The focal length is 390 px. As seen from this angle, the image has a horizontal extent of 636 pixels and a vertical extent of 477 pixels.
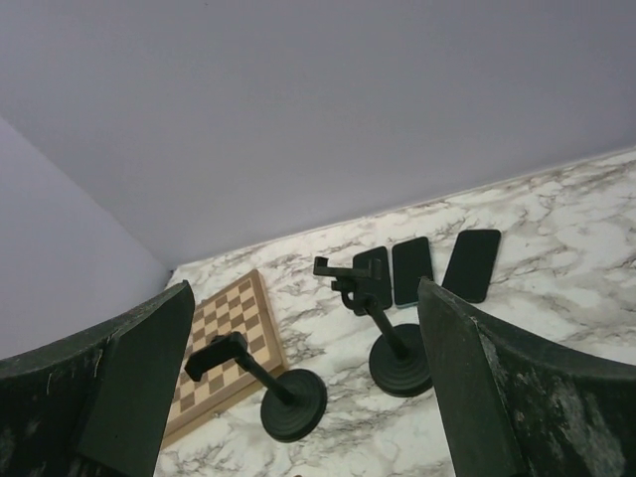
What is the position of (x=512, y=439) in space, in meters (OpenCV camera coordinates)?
(0.038, 0.040, 0.077)

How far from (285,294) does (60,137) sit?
63.2 centimetres

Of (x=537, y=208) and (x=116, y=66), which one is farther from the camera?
(x=116, y=66)

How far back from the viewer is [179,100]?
760 mm

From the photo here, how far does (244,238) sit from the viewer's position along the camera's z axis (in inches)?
39.48

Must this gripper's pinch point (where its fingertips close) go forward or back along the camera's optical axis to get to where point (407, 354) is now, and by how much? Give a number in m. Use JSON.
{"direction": "forward", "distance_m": 0.410}

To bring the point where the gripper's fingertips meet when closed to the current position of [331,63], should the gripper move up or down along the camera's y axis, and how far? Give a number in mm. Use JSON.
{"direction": "up", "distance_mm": 320}

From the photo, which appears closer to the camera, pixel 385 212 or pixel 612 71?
pixel 612 71

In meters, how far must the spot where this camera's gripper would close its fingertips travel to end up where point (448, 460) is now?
0.416

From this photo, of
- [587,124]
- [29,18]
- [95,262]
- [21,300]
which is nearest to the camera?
[587,124]

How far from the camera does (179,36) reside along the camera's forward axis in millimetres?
671

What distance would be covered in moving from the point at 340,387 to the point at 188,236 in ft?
2.076

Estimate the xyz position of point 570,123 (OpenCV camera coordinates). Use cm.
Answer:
(42.4, -19.8, 65.4)

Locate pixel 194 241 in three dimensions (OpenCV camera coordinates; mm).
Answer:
(-341, 4, 1053)

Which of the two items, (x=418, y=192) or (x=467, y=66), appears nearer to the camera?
(x=467, y=66)

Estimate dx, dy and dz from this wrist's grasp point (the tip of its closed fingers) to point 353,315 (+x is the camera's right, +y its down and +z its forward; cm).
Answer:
(6.3, 11.0, 53.0)

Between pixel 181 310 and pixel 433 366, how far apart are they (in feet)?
0.289

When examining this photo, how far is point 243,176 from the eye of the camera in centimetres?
86.3

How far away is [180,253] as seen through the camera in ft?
3.605

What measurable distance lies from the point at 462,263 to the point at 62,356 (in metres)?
0.630

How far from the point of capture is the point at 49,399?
70 millimetres

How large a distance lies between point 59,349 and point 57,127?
0.979 metres

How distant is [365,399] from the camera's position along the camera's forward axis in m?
0.557

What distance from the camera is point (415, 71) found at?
64.1 cm

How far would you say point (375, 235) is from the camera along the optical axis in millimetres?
806

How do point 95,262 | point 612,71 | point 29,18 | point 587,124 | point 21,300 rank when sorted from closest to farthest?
point 612,71 → point 587,124 → point 29,18 → point 21,300 → point 95,262

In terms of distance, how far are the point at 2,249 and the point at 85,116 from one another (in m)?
0.324
